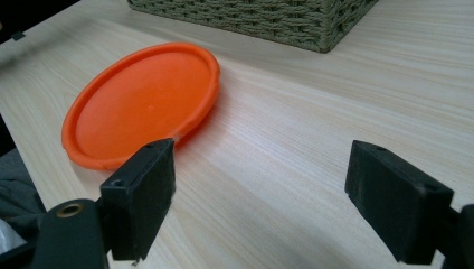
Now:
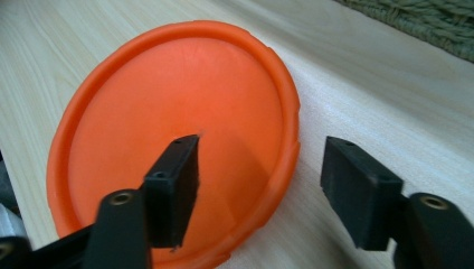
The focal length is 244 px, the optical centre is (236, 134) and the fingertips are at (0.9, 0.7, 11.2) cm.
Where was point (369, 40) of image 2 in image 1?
[263, 49]
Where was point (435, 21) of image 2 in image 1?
[288, 32]
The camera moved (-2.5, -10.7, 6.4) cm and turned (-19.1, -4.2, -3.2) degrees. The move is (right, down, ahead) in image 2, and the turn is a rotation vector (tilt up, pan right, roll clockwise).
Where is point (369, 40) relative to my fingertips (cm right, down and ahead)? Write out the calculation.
Same point in image 1: (263, 49)
Lens distortion: small
Corrected for the turn = (263, 49) rotated by (19.1, 4.2, 3.2) degrees = (297, -58)
Disparity in y = -58 - 40 = -98 px
Pixels from centre = -58 - 134 = -192 px
Depth = (focal length × move down - pixels from centre × move ahead) / disparity = (244 × (-10.7) - (-192) × 6.4) / (-98) = (-2610.8 - (-1228.8)) / (-98) = -1382 / (-98) = 14.1 cm
Right of the camera = (x - centre x) × depth / focal length = (369 - 236) × 14.1 / 244 = 7.7 cm
Down from the camera = (y - centre y) × depth / focal length = (40 - 134) × 14.1 / 244 = -5.4 cm
From the fingertips = (right, down, depth) - fingertips = (7.7, -5.4, 14.1) - (0.9, 0.7, 11.2) = (6.8, -6.1, 2.9) cm
Between the fingers? no
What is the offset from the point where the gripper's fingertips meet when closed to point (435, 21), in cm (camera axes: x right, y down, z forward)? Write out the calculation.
Same point in image 1: (288, 32)
Lens distortion: small
Corrected for the turn = (288, 32) rotated by (19.1, 4.2, 3.2) degrees = (332, -83)
Disparity in y = -83 - 21 = -104 px
Pixels from centre = -83 - 134 = -217 px
Depth = (focal length × move down - pixels from centre × move ahead) / disparity = (244 × (-10.7) - (-217) × 6.4) / (-104) = (-2610.8 - (-1388.8)) / (-104) = -1222 / (-104) = 11.8 cm
Right of the camera = (x - centre x) × depth / focal length = (435 - 236) × 11.8 / 244 = 9.6 cm
Down from the camera = (y - centre y) × depth / focal length = (21 - 134) × 11.8 / 244 = -5.5 cm
From the fingertips = (right, down, depth) - fingertips = (9.6, -5.5, 11.8) - (0.9, 0.7, 11.2) = (8.7, -6.2, 0.6) cm
Between the fingers? no
